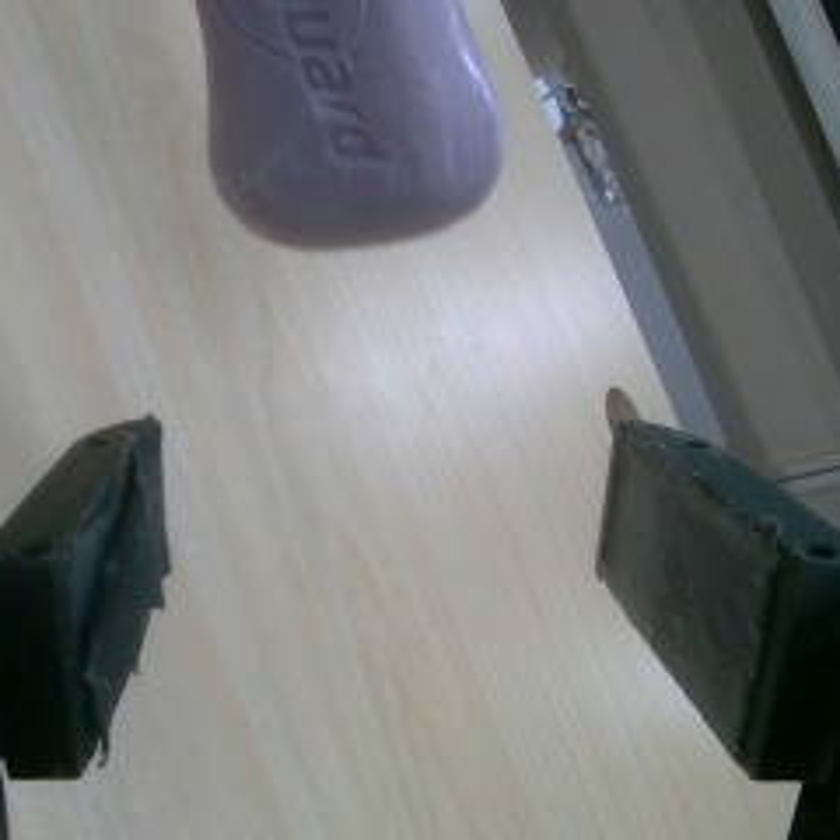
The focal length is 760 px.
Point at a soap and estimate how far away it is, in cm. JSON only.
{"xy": [351, 117], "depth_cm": 11.9}
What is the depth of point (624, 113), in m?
1.04
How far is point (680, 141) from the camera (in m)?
1.00
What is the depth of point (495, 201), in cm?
42.4
